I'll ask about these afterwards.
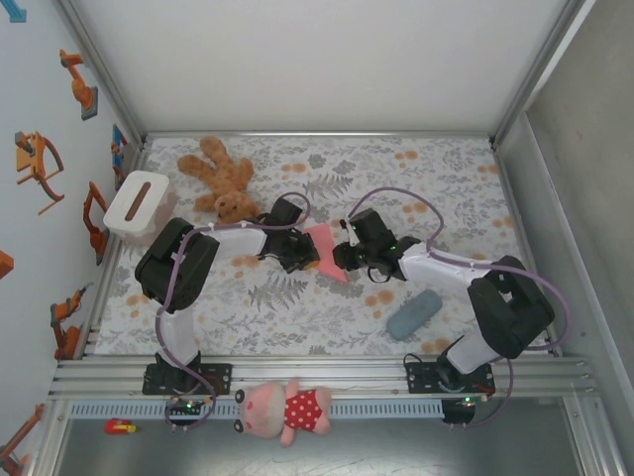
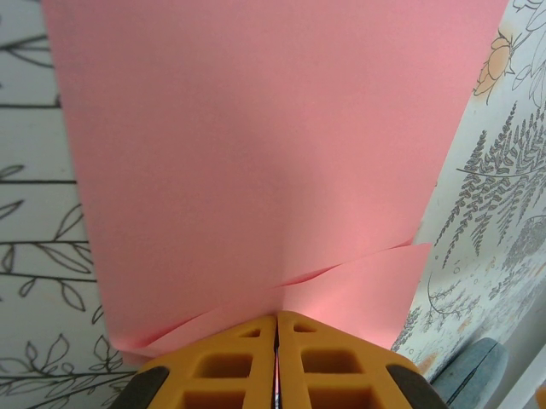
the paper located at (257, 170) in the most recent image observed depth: 6.5 cm
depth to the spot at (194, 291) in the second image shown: 6.9 cm
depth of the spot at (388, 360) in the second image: 6.5 cm
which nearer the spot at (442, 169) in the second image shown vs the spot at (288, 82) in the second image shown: The spot at (288, 82) in the second image shown
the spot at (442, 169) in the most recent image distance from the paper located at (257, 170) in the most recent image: 7.7 cm
